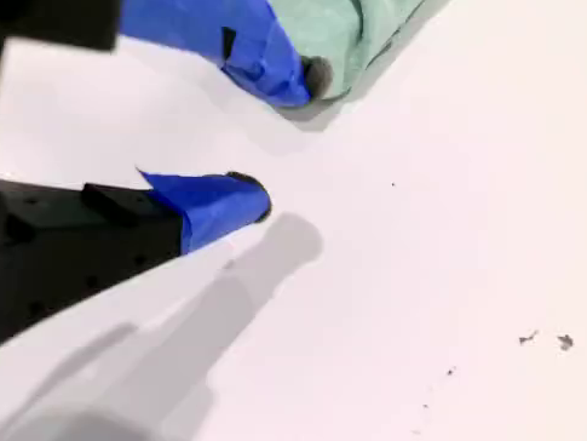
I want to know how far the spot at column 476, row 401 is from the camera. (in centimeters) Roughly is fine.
about 11cm
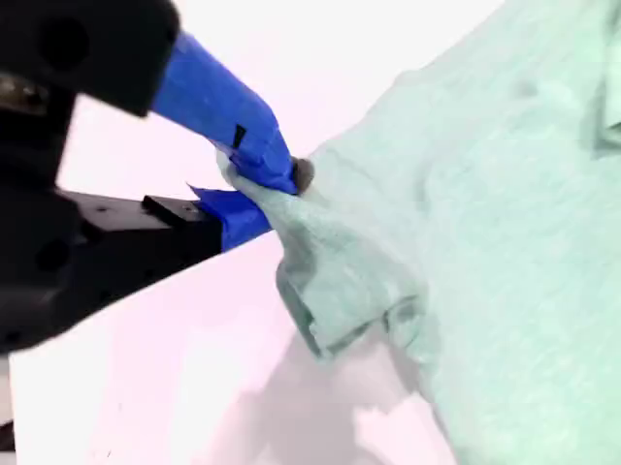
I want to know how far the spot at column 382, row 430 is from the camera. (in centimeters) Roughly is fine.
about 15cm
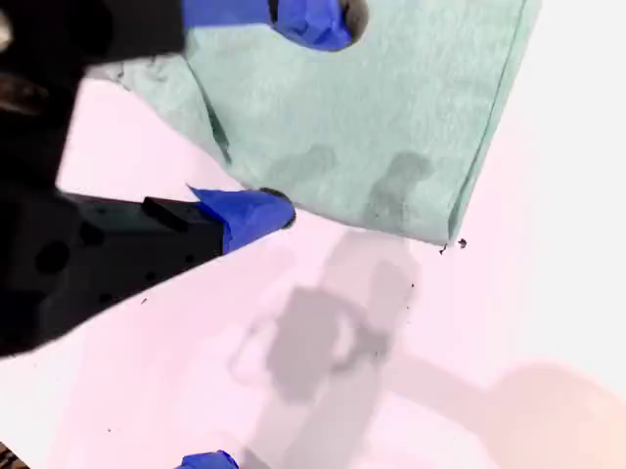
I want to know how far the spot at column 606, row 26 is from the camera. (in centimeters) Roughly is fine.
about 14cm
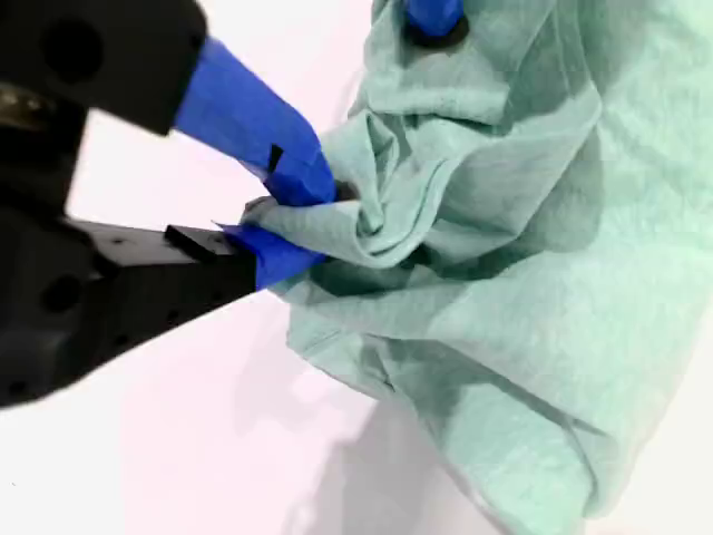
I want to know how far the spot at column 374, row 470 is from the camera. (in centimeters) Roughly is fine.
about 18cm
